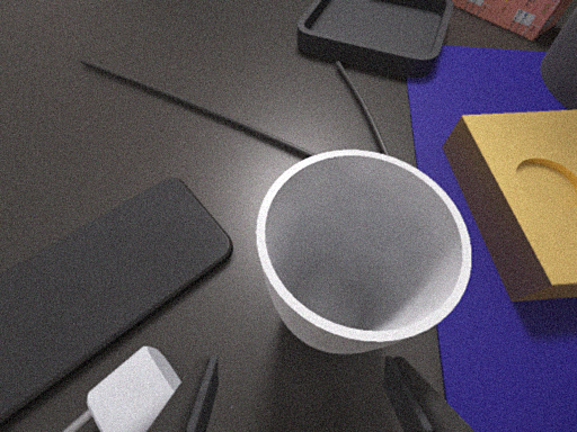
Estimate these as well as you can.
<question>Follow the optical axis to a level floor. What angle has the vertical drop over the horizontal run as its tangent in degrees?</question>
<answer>60</answer>
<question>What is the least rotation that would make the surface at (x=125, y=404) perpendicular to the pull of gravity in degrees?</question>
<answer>0</answer>
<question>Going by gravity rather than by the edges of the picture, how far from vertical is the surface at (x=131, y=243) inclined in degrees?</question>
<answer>90</answer>
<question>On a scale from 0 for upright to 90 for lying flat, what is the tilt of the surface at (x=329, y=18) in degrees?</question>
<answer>90</answer>
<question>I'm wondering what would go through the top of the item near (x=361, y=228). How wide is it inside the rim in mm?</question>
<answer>55</answer>
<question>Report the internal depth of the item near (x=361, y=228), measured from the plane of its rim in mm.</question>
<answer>88</answer>
